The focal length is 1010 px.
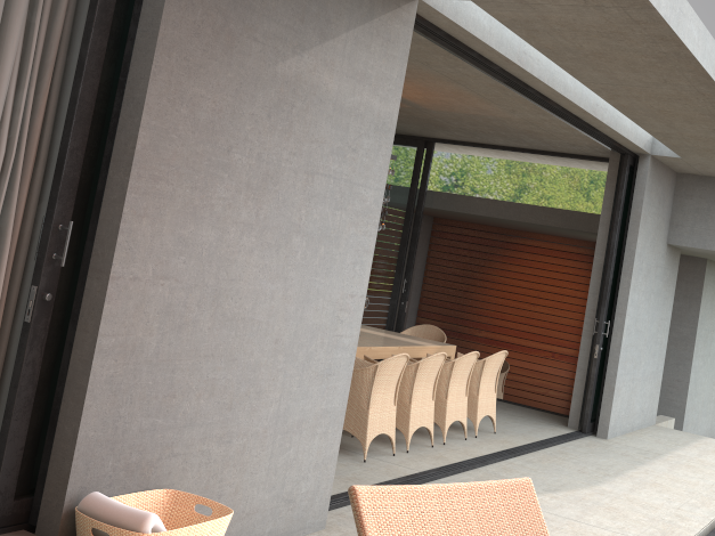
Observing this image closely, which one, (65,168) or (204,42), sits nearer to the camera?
(65,168)

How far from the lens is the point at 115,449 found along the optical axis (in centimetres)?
453

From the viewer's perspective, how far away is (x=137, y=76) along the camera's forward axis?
431 centimetres

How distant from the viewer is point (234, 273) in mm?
5026

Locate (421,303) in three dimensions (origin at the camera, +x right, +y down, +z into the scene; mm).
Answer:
(1121, 616, 17735)

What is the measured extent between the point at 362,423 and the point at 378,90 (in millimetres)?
3182

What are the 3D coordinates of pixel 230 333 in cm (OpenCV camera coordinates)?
(-62, 32, 509)

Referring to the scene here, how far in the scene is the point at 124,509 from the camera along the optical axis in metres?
4.24

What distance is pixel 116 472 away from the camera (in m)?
4.56

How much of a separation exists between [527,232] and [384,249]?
3818 millimetres

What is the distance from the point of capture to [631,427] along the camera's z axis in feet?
40.6

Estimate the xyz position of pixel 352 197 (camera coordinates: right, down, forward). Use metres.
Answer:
(-0.03, -0.41, 5.87)

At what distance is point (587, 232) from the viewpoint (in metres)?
13.3

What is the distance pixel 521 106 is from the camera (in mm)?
9627

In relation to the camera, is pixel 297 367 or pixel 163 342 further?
pixel 297 367

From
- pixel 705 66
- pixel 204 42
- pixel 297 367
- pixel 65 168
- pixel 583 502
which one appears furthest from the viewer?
pixel 583 502

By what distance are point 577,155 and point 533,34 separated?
20.6ft

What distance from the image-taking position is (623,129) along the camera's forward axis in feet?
33.8

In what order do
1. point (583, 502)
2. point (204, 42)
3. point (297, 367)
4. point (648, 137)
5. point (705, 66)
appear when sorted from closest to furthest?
point (204, 42) → point (297, 367) → point (705, 66) → point (583, 502) → point (648, 137)

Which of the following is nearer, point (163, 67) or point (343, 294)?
point (163, 67)

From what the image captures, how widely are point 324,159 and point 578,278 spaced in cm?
1147

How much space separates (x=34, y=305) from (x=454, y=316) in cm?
1350

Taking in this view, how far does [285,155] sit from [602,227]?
7177 millimetres
